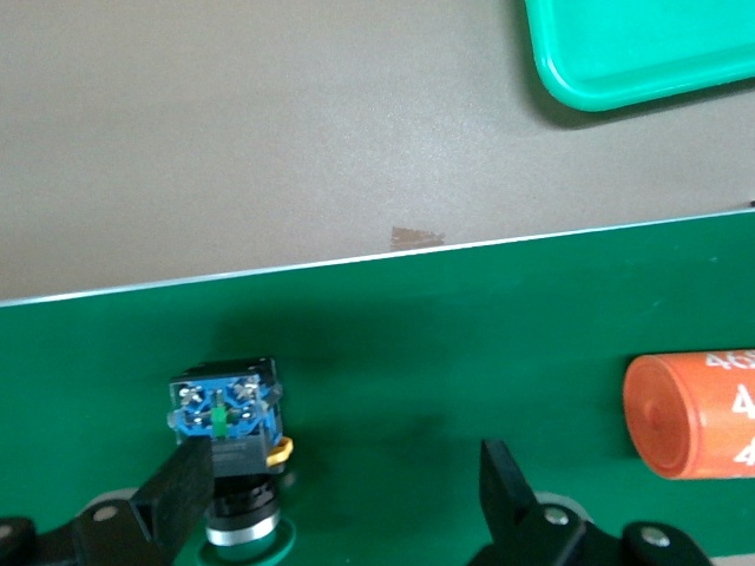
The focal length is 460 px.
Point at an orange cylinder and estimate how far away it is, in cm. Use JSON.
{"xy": [688, 401], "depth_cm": 16.3}
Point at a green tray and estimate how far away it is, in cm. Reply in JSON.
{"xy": [615, 53], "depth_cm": 24.3}
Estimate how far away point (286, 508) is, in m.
0.197
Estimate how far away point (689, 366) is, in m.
0.173
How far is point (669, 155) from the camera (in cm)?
24.9
